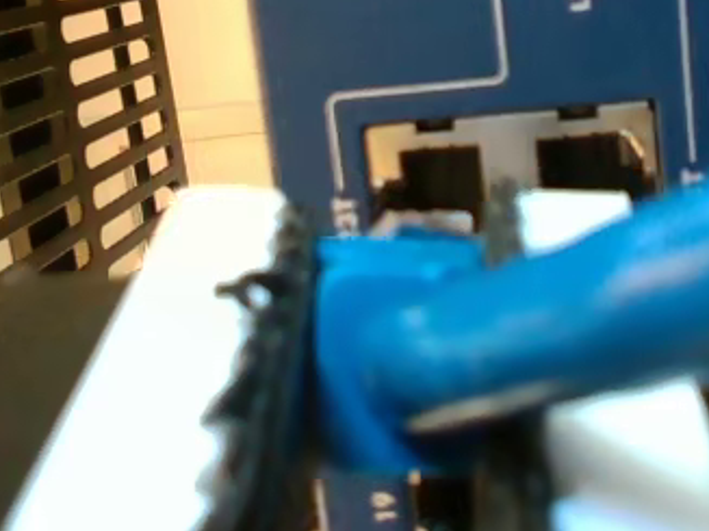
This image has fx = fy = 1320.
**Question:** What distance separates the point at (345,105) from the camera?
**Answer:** 119 millimetres

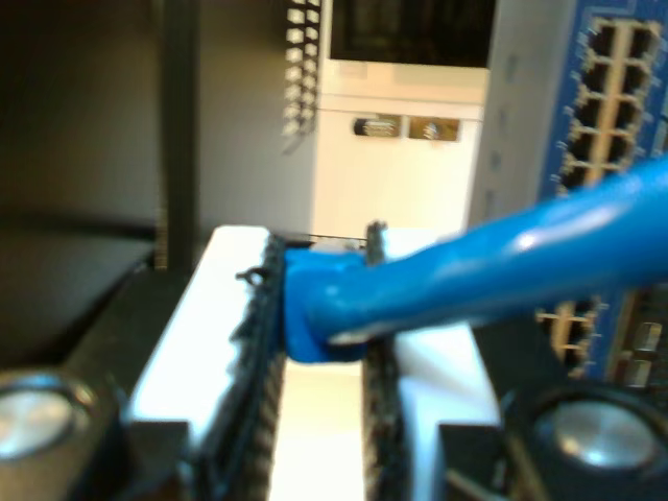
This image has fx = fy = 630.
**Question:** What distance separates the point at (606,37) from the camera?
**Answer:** 248 millimetres

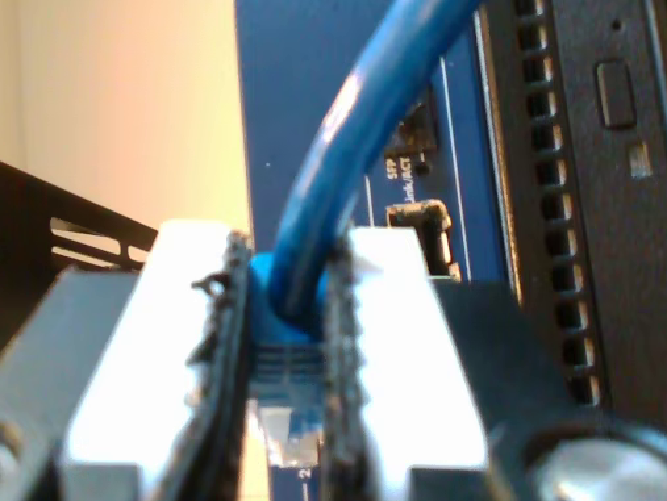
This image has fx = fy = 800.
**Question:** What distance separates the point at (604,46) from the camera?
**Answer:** 128 millimetres

